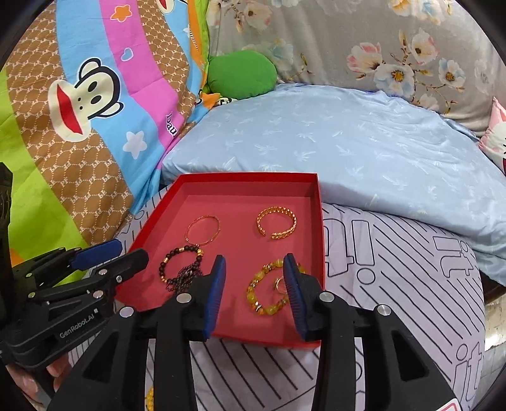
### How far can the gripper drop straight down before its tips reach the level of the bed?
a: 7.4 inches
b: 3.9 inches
b: 3.9 inches

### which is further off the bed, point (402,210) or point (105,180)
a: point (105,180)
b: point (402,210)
a: point (105,180)

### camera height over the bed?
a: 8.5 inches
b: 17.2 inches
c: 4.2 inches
a: 8.5 inches

